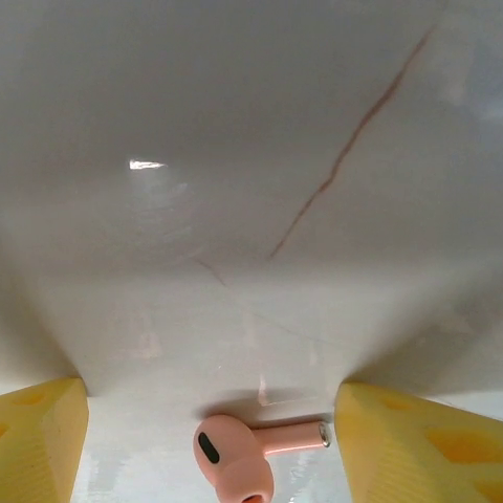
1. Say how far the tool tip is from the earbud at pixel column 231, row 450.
1.1 cm.
